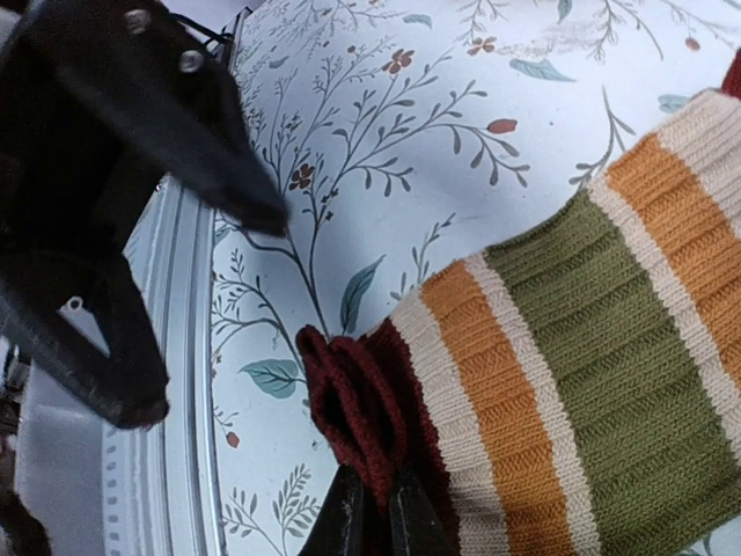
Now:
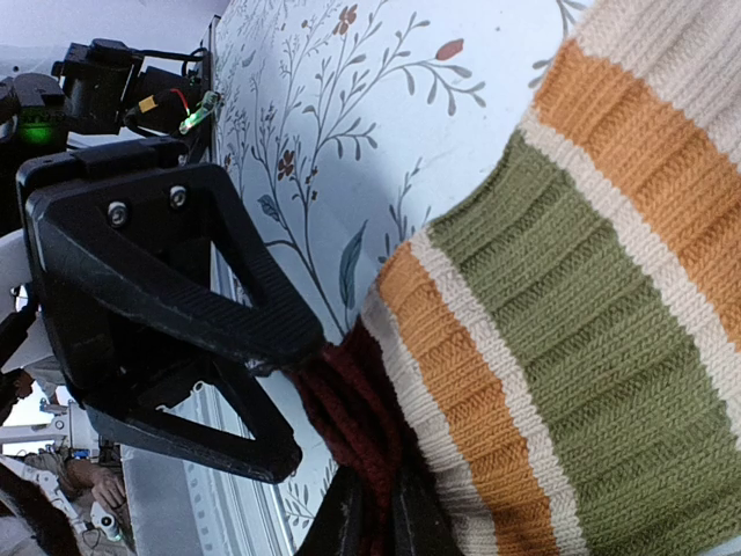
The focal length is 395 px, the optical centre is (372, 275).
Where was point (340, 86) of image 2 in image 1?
[381, 121]
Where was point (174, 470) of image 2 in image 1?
[87, 447]
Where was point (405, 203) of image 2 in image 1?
[430, 250]
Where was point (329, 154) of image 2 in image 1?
[355, 182]
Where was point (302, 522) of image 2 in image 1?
[242, 531]
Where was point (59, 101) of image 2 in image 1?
hidden
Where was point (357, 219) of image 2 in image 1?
[373, 251]
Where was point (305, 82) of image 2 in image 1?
[340, 105]
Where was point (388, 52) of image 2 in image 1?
[439, 107]
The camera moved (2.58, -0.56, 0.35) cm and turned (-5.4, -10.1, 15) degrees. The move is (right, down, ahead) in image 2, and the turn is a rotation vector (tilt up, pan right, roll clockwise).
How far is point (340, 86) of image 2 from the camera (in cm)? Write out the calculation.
Match in image 1: (381, 121)
Lens distortion: too large to triangulate
Estimated depth ~ 15.4 cm
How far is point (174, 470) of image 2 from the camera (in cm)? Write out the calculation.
Match in image 1: (87, 447)
Lens distortion: too large to triangulate
Estimated depth ~ 25.8 cm
